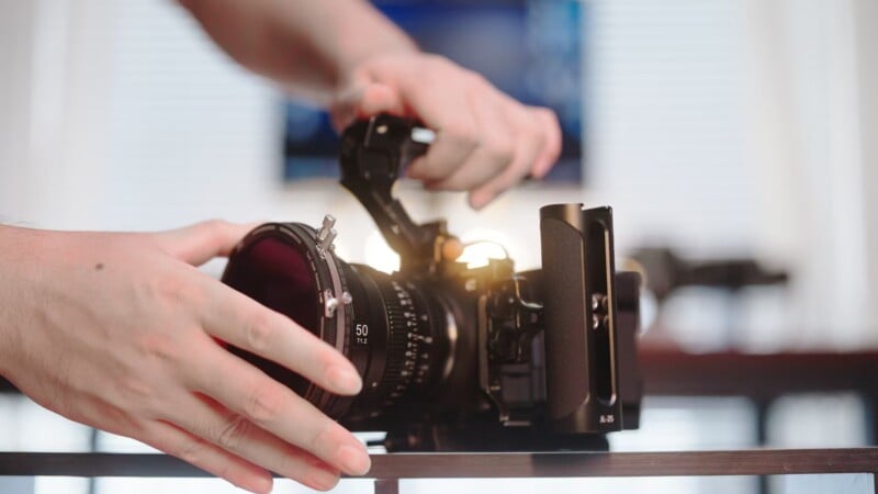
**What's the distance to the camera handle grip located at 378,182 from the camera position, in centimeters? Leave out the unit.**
81.8

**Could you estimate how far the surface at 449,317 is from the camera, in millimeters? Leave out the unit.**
774

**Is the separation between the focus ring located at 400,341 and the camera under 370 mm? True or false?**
false

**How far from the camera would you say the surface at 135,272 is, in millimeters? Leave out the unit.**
602

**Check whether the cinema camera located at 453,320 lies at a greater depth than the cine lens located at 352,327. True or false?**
true

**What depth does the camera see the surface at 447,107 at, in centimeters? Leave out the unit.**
85.7

